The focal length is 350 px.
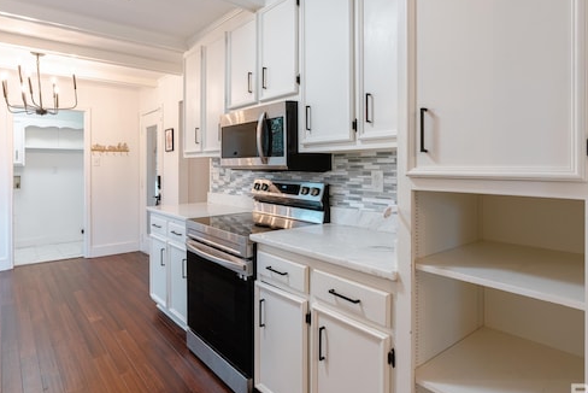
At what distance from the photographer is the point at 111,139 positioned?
16.6ft

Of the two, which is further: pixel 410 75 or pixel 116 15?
pixel 116 15

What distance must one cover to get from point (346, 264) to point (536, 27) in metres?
0.93

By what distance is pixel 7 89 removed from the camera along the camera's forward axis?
13.6 feet

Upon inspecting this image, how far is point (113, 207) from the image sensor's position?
5.16m

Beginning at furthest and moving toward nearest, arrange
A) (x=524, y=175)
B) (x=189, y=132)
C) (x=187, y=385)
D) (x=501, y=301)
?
1. (x=189, y=132)
2. (x=187, y=385)
3. (x=501, y=301)
4. (x=524, y=175)

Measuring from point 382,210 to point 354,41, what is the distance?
92 cm

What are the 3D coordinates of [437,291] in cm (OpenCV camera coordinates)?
(52, 34, 135)

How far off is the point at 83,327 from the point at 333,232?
7.49 feet

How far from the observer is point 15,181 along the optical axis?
18.4ft

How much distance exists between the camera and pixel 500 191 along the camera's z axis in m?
1.04

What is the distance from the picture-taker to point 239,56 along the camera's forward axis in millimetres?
2566

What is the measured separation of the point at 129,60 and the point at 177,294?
253 cm

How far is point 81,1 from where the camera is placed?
7.81ft

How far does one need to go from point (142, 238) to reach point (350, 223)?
4.19 m

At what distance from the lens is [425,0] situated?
115 cm

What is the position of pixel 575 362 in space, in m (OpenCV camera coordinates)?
(0.97, 0.57, 1.32)

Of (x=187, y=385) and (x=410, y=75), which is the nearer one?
(x=410, y=75)

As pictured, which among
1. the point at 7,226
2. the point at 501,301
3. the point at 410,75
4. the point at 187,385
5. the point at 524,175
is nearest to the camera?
the point at 524,175

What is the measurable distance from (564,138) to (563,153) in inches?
1.5

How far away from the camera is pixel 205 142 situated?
3.05m

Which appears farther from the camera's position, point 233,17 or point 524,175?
point 233,17

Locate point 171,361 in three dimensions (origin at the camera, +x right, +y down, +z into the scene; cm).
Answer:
(-83, 110, 237)
